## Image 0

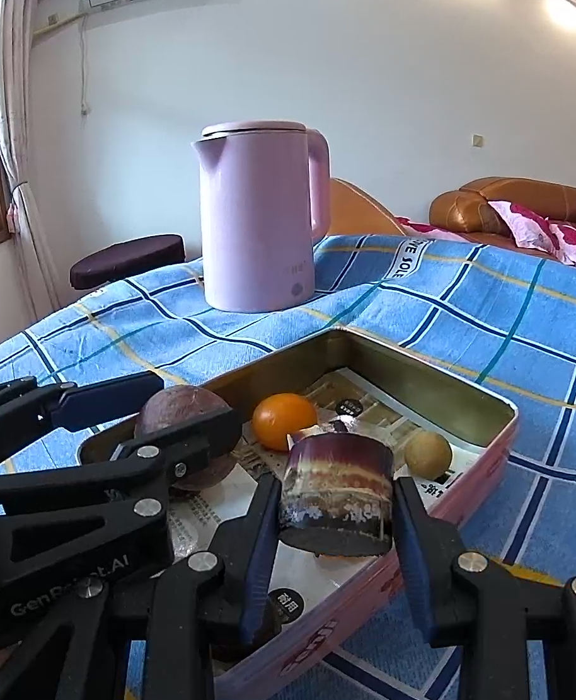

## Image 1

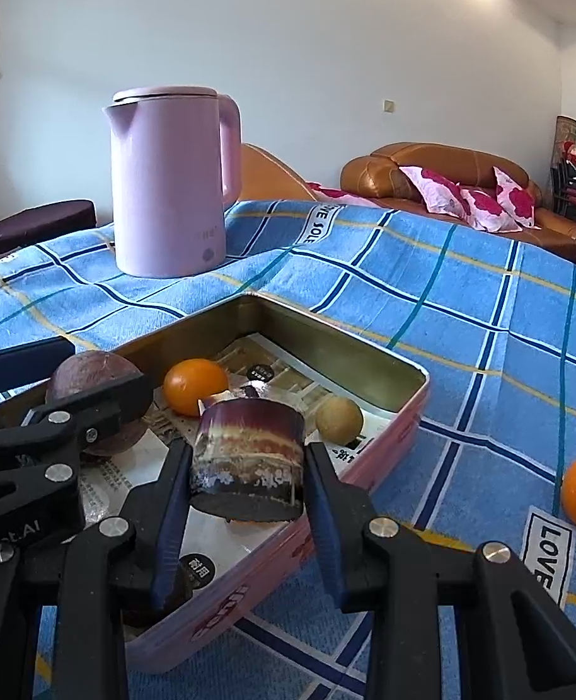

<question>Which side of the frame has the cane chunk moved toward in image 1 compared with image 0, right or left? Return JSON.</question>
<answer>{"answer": "left"}</answer>
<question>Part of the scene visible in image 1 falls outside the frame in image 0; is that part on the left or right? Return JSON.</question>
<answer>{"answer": "right"}</answer>
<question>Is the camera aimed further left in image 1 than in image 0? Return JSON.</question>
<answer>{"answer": "no"}</answer>
